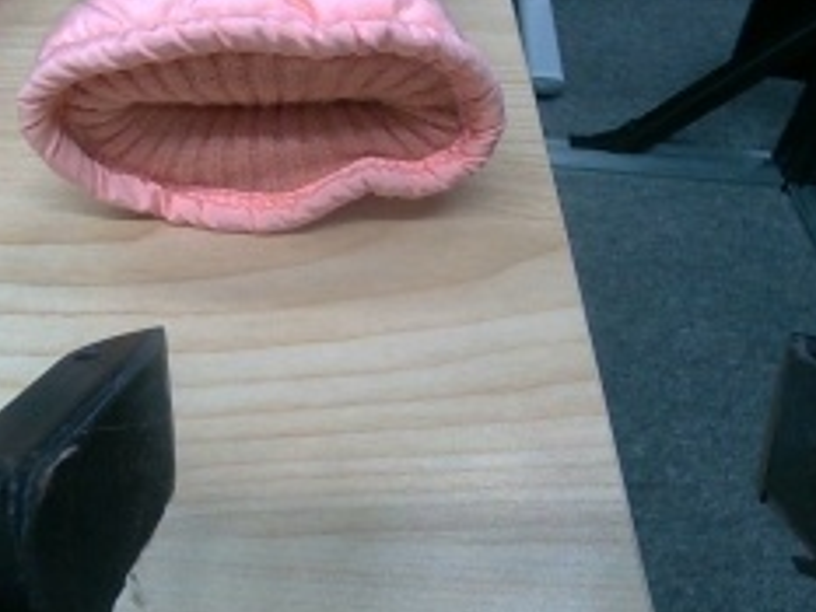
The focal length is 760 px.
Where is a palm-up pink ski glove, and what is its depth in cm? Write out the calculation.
Position in the image: (260, 85)
Edge pixels: (33, 75), (492, 75)
Span in the image = 492 - 33 = 459 px
Actual span ≈ 9.0 cm
Distance = focal length * actual span / span in the image = 760 * 9.0 / 459 = 14.9 cm
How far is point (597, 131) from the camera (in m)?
1.303
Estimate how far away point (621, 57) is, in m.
1.490
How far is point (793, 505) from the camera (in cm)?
8.7
